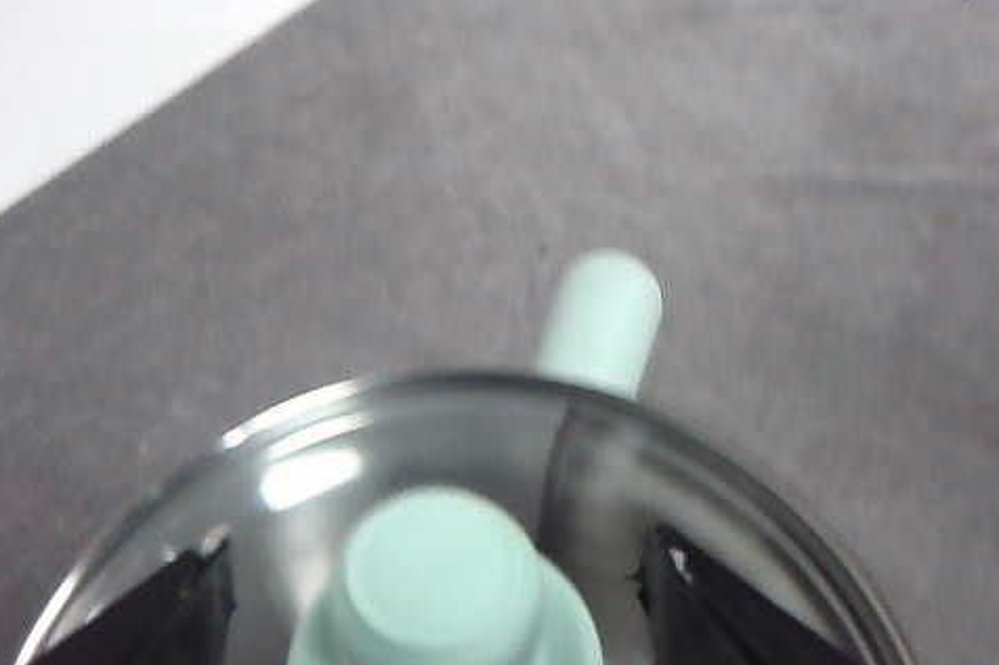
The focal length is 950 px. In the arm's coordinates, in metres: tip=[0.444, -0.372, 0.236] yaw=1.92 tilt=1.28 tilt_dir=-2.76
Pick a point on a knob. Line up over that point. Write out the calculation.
Knob: pixel (445, 657)
Where the gripper would land: (460, 630)
Gap right in the picture ≈ -0.002 m
Gap up in the picture ≈ -0.002 m
Picture right, in the arm's axes = (cos(yaw), sin(yaw)) = (cos(1.92), sin(1.92)) = (-0.342, 0.940)
Picture up, in the arm's axes = (-sin(yaw), cos(yaw)) = (-0.940, -0.342)
Move = gap right * picture right + gap up * picture up = -0.002 * (-0.342, 0.940) + (-0.002) * (-0.940, -0.342) = (0.003, -0.001) m
New position = tip + move = (0.444, -0.372) + (0.003, -0.001) = (0.447, -0.373) m
Length of the move = sqrt(0.003^2 + (-0.001)^2) = 0.003 m
Lined up before moving (within 0.02 m)? 0.003 < 0.02, so yes
